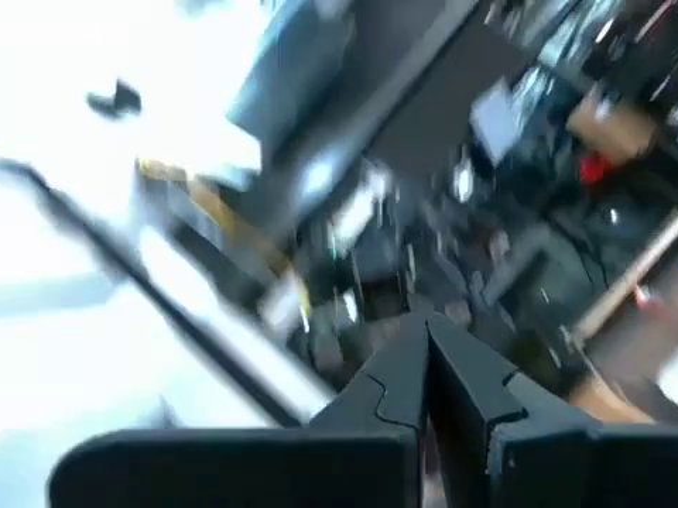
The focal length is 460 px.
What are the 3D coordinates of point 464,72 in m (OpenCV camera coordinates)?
(0.975, -1.410, 3.483)

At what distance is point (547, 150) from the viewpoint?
337.7 cm

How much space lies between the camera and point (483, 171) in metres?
3.488

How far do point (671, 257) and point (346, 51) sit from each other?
11.205ft

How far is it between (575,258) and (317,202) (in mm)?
2073

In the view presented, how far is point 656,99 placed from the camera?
6.551 feet

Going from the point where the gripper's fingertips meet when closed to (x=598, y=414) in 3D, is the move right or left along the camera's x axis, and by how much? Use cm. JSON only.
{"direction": "right", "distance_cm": 31.8}

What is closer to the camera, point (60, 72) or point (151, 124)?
point (60, 72)

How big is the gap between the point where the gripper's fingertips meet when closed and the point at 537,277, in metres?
1.148

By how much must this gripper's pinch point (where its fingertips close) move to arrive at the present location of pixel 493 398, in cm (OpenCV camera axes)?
(0.0, 0.2, -4.4)

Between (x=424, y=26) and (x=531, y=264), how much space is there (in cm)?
299.3

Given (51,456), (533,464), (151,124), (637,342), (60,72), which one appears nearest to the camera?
(533,464)

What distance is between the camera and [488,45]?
135.62 inches

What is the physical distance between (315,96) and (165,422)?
2559mm

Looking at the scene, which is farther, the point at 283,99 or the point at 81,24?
the point at 283,99

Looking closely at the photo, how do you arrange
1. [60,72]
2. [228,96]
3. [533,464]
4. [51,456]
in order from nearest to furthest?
[533,464]
[51,456]
[60,72]
[228,96]

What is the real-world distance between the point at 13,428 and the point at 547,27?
413.1 cm

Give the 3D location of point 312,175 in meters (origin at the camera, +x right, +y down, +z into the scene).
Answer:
(-0.195, -0.624, 3.701)

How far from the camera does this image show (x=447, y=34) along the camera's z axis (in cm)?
348.7

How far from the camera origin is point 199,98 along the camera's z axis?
3455 millimetres

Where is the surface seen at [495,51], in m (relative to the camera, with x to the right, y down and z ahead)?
(1.208, -1.567, 3.435)

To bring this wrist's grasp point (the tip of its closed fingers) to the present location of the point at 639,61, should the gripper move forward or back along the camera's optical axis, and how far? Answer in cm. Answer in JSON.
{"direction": "forward", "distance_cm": 189.3}

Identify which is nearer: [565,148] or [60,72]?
[60,72]

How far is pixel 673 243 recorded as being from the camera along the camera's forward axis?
70.5 cm

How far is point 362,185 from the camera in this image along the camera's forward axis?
363.3 centimetres

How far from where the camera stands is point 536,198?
3.431m

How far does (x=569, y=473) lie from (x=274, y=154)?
12.656 ft
